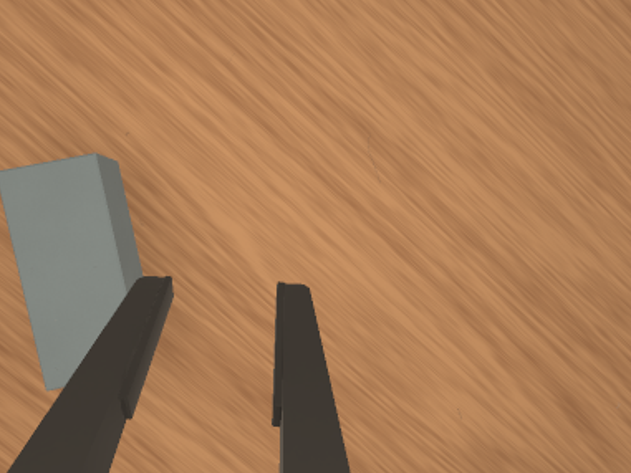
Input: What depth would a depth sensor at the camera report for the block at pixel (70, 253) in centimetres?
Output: Approx. 12.3 centimetres
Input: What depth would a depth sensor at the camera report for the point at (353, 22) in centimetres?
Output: Approx. 16.1 centimetres
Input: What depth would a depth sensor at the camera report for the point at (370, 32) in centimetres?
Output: Approx. 16.2 centimetres
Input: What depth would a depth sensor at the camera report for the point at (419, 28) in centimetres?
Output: Approx. 16.6 centimetres
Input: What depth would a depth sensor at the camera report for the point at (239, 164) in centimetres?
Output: Approx. 15.6 centimetres
